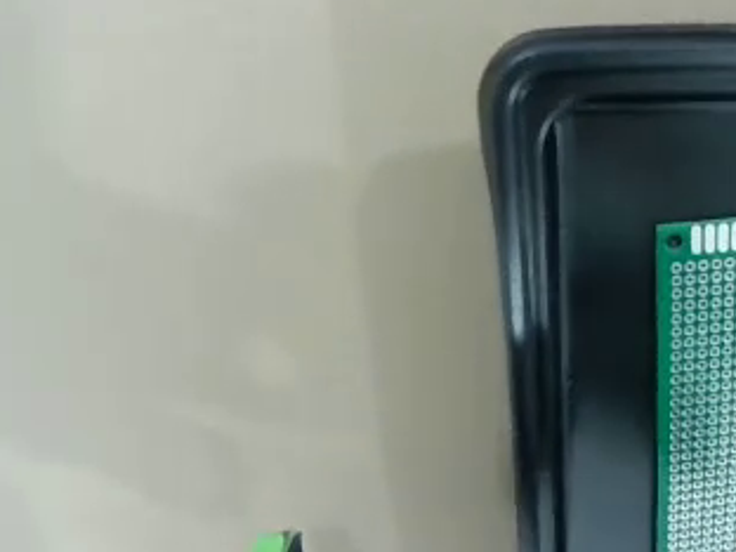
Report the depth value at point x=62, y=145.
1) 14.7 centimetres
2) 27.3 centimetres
1) 14.7 centimetres
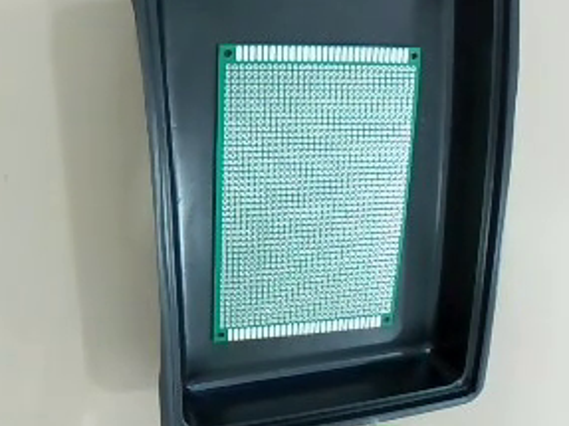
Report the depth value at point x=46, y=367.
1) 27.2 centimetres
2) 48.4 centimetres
1) 27.2 centimetres
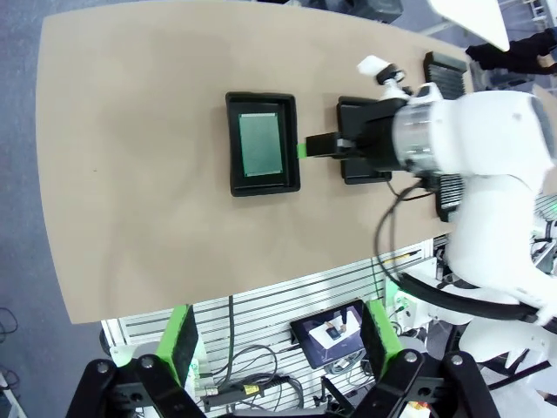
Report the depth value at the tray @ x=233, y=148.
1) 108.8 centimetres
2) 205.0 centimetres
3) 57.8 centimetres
3) 57.8 centimetres
